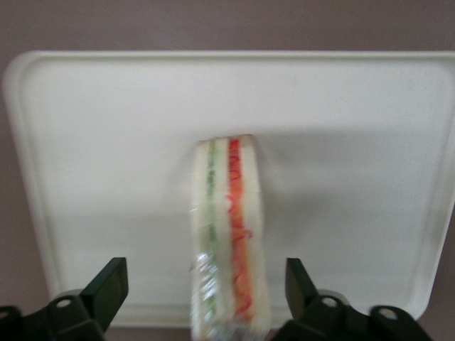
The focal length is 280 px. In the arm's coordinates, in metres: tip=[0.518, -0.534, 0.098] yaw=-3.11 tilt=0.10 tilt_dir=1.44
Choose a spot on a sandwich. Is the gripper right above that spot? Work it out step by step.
Sandwich: pixel (229, 234)
Where the gripper would land: (211, 246)
Offset right in the picture: about 0.012 m
Offset up in the picture: about 0.009 m
Picture right, in the arm's axes = (cos(yaw), sin(yaw)) = (cos(-3.11), sin(-3.11)) = (-1.000, -0.032)
Picture up, in the arm's axes = (-sin(yaw), cos(yaw)) = (0.032, -1.000)
Move = offset right * picture right + offset up * picture up = 0.012 * (-1.000, -0.032) + 0.009 * (0.032, -1.000) = (-0.012, -0.009) m
New position = tip + move = (0.518, -0.534) + (-0.012, -0.009) = (0.506, -0.543) m
Distance to move = sqrt((-0.012)^2 + (-0.009)^2) = 0.015 m
Lined up (within 0.02 m)? 0.015 < 0.02, so yes
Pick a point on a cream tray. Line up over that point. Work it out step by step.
Cream tray: pixel (106, 141)
Where the gripper would land: (211, 246)
Offset right in the picture: about -0.096 m
Offset up in the picture: about 0.058 m
Picture right, in the arm's axes = (cos(yaw), sin(yaw)) = (cos(-3.11), sin(-3.11)) = (-1.000, -0.032)
Picture up, in the arm's axes = (-sin(yaw), cos(yaw)) = (0.032, -1.000)
Move = offset right * picture right + offset up * picture up = -0.096 * (-1.000, -0.032) + 0.058 * (0.032, -1.000) = (0.098, -0.055) m
New position = tip + move = (0.518, -0.534) + (0.098, -0.055) = (0.616, -0.589) m
Distance to move = sqrt(0.098^2 + (-0.055)^2) = 0.112 m
Lined up before the move (within 0.02 m)? 0.112 >= 0.02, so no
